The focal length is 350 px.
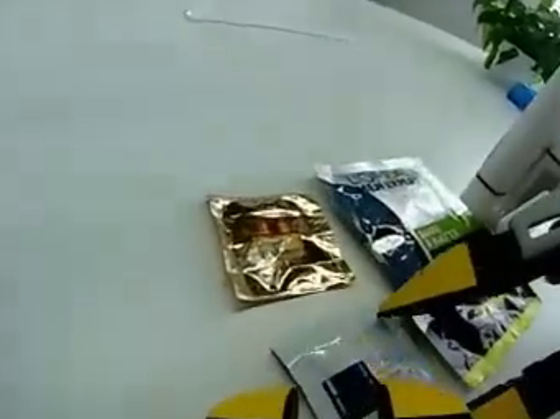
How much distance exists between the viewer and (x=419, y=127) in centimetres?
34.0

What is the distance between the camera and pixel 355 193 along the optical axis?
215mm

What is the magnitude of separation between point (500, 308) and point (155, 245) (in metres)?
0.20

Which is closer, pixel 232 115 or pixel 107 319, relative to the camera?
pixel 107 319

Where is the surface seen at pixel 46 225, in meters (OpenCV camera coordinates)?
(-0.115, 0.006, 0.142)

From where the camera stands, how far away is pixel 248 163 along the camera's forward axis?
0.21 metres

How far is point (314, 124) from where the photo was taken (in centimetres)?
27.2

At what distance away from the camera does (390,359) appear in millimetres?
144

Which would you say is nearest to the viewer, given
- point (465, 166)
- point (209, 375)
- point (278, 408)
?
point (278, 408)

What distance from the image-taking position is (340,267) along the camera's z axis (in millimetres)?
176

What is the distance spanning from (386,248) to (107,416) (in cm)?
16.2

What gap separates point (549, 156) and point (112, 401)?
285mm

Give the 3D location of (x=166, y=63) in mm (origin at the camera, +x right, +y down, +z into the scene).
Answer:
(-104, -128, 279)

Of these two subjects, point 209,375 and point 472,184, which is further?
point 472,184

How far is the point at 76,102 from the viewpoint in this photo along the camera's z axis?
0.21m

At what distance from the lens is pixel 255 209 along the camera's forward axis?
18.7 cm

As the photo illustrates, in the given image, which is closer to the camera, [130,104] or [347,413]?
[347,413]

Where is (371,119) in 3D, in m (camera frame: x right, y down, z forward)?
(0.084, -0.086, 0.313)

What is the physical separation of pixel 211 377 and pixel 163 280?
47mm

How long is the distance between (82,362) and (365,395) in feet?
0.38

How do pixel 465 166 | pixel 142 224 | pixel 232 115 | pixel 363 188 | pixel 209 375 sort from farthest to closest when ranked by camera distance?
pixel 465 166, pixel 232 115, pixel 363 188, pixel 142 224, pixel 209 375

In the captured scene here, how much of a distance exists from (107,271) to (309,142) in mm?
166

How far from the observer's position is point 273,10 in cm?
50.6
